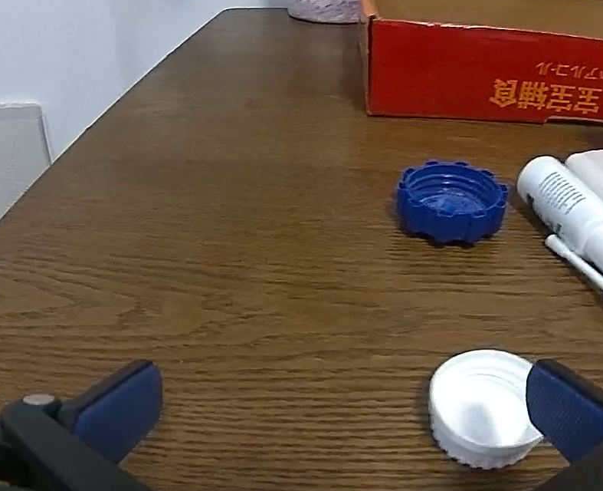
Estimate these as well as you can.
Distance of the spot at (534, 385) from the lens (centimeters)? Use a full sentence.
The range from the camera to the spot at (534, 385) is 12.9 centimetres.
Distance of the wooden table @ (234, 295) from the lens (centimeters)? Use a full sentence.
The range from the camera to the wooden table @ (234, 295) is 24.0 centimetres.
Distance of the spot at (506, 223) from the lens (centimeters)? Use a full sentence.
The range from the camera to the spot at (506, 223) is 27.9 centimetres.
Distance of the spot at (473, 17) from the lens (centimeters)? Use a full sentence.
The range from the camera to the spot at (473, 17) is 54.9 centimetres.
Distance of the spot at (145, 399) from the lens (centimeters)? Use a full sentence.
The range from the camera to the spot at (145, 399) is 13.0 centimetres.
